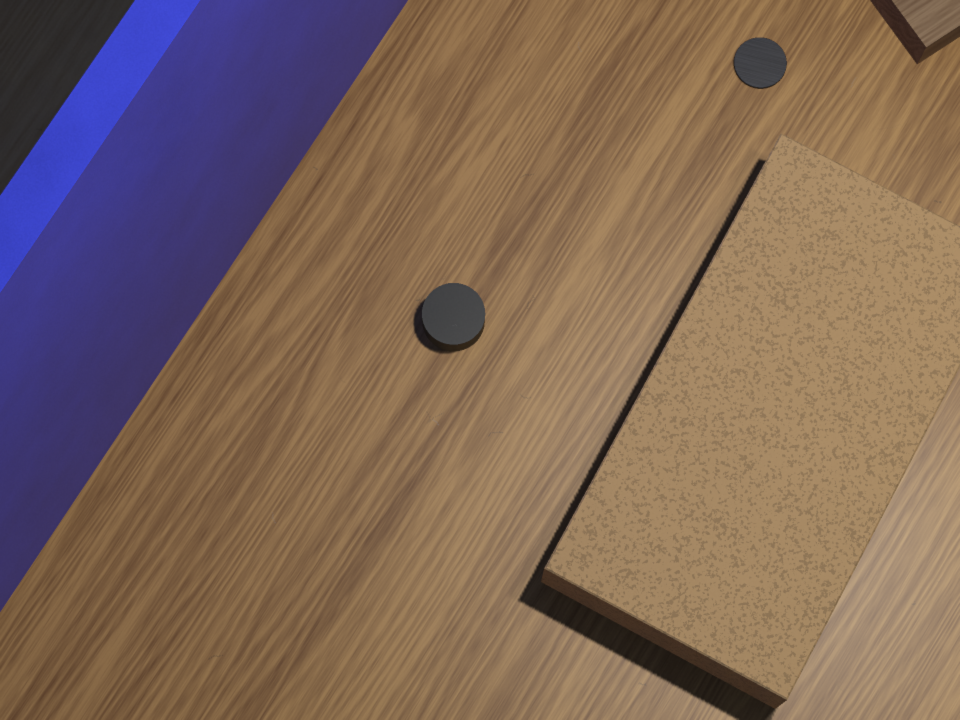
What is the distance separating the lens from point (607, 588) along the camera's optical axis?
47.83 inches

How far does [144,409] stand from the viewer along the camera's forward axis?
4.190ft

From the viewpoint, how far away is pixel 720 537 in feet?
4.003

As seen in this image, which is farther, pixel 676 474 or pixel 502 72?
pixel 502 72

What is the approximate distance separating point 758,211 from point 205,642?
1.055 ft

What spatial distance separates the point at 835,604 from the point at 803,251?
16.2 cm

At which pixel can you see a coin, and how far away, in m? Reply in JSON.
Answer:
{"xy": [760, 63], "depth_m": 1.314}

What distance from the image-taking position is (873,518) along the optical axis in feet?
4.012

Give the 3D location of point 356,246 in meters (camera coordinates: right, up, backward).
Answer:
(-0.059, 0.054, -1.295)

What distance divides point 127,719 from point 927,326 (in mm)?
406

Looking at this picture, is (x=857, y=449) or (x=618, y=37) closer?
(x=857, y=449)

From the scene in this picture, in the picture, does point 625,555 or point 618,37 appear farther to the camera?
point 618,37

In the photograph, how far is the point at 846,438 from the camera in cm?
123.0

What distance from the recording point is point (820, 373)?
123.7 cm

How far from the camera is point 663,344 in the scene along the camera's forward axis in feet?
4.220

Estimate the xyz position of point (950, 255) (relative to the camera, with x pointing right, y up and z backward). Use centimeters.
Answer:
(21.5, 4.8, -124.9)

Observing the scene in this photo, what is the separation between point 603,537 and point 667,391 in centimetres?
7.3

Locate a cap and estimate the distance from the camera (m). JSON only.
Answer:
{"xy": [453, 317], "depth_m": 1.272}

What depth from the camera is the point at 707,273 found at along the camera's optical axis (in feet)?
4.088
